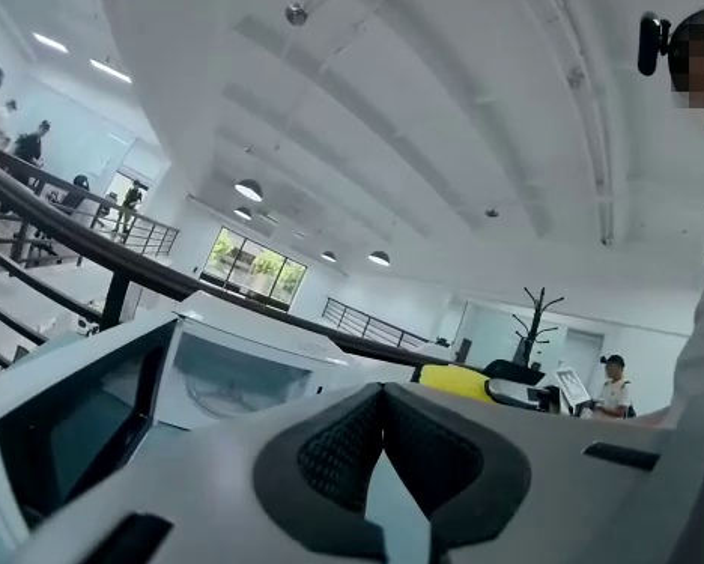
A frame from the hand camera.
Q: Give me the range from the camera to the point at 259,146. In feet, please.
A: That's 14.3 ft.
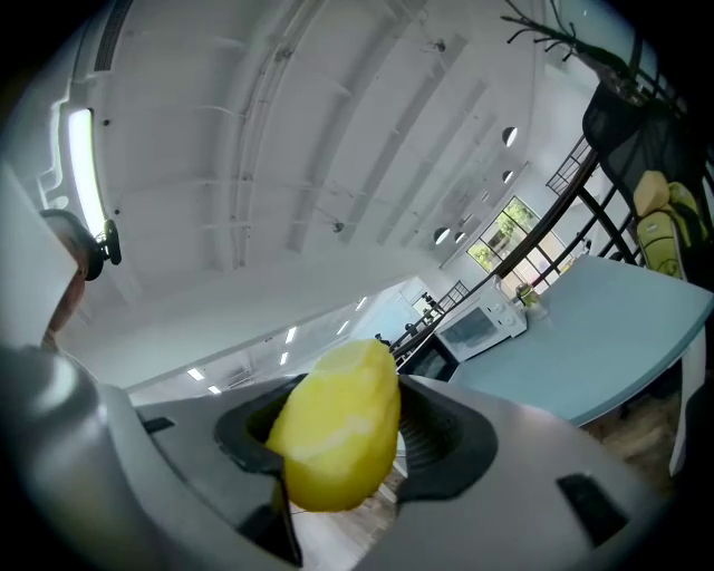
Q: Give me the range from the camera to the point at 247,316. In feet, please.
A: That's 7.1 ft.
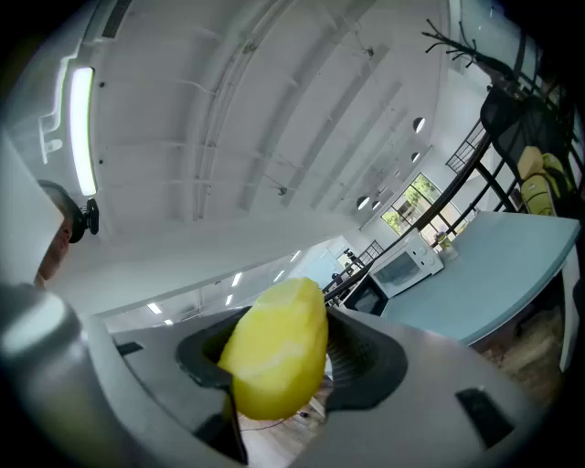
Q: Give me the range from the camera to the point at 283,175. In feet, please.
A: That's 11.1 ft.
